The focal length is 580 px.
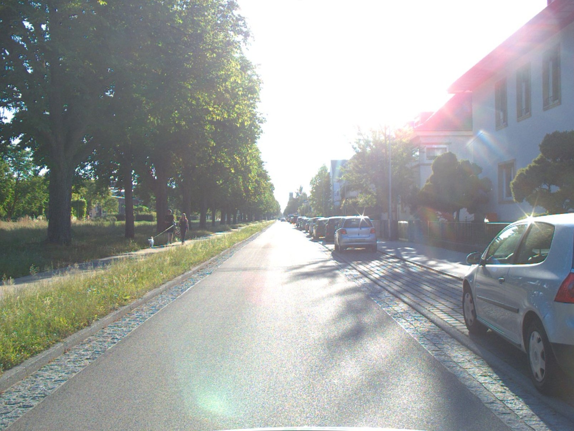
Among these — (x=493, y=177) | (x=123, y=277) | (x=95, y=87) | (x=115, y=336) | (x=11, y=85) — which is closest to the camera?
(x=115, y=336)

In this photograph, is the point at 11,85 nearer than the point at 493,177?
Yes

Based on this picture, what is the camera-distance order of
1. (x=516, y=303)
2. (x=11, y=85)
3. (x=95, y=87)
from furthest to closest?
(x=95, y=87) → (x=11, y=85) → (x=516, y=303)

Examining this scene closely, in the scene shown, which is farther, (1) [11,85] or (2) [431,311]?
(1) [11,85]

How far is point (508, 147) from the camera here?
81.4 ft

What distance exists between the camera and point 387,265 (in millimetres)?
18473

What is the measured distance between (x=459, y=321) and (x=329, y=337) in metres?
2.17

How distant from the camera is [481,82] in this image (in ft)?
91.1

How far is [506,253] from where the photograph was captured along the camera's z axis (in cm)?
645

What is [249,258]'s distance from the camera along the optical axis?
2275 cm

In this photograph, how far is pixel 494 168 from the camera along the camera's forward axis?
26486 mm

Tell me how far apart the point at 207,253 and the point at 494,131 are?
1418 cm

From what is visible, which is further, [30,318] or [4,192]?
[4,192]

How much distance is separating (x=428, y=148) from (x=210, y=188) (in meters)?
29.7

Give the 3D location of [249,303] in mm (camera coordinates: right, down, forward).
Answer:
(-648, 1458, 10086)

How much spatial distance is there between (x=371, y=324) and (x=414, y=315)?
1.18 metres

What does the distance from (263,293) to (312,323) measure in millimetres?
3528

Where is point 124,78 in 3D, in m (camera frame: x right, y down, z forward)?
(-6.90, -5.53, 24.67)

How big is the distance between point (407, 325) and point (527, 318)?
2.87 m

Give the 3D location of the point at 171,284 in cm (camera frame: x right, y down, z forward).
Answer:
(-265, 150, 1338)

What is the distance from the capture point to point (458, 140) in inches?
1604

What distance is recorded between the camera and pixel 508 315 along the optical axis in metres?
5.99

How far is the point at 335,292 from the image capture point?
11.7 metres
